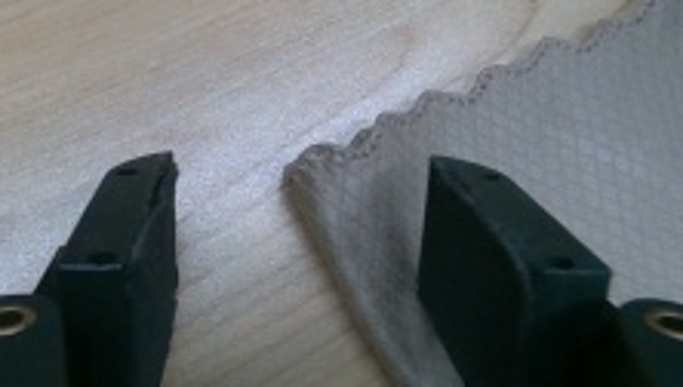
Input: Tell me the distance from the viewpoint to the cloth at pixel (659, 158).
1: 5.4 cm
2: 13.5 cm
3: 8.5 cm
4: 3.4 cm
Output: 2
Input: From the camera, how far is the spot at pixel (376, 305)?
1: 11.3 cm
2: 73.6 cm
3: 21.1 cm
4: 39.4 cm
Output: 1
Input: Tell me the distance from the camera to the spot at pixel (536, 250).
1: 7.5 cm
2: 4.0 cm
3: 2.2 cm
Output: 1
Input: From where the camera is, is the spot at pixel (367, 367) the more distant one compared to the spot at pixel (158, 314)?
1: Yes
2: No
Output: 1
Input: Identify whichever of the spot at pixel (41, 35) and the spot at pixel (493, 35) lies farther from the camera.
1: the spot at pixel (493, 35)
2: the spot at pixel (41, 35)
Output: 1
Input: please estimate depth for the spot at pixel (595, 222)
1: 12.7 cm
2: 23.3 cm
3: 6.9 cm
Output: 1
